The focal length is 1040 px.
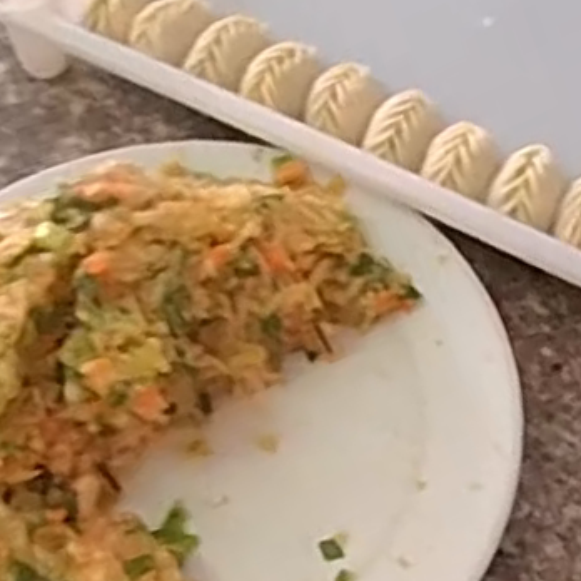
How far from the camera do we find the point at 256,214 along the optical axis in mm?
380

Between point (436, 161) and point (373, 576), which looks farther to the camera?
point (436, 161)

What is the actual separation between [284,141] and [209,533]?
161mm

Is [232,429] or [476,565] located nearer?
[476,565]

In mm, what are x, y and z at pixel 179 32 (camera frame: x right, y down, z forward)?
(-48, -113, 472)

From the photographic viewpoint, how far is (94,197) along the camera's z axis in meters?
0.359

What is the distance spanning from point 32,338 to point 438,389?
0.146 metres

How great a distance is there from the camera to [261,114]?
1.425 ft

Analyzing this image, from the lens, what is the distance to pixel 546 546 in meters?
0.367

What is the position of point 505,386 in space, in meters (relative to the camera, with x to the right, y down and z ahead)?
(0.080, 0.036, 0.378)

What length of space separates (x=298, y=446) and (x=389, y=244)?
3.65 inches

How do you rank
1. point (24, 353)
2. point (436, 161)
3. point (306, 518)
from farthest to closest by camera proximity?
point (436, 161), point (306, 518), point (24, 353)

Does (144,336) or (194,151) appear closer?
(144,336)

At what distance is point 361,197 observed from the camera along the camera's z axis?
16.76 inches

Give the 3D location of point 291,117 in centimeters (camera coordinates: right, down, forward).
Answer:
(0.1, -7.2, 43.8)

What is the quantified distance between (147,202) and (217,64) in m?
0.116

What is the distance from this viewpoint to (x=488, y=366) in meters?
0.384

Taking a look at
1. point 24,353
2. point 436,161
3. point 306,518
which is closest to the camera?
point 24,353

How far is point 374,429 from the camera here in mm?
382

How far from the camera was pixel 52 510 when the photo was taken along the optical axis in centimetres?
35.9

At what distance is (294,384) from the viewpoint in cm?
39.9

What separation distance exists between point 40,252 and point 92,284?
0.019m
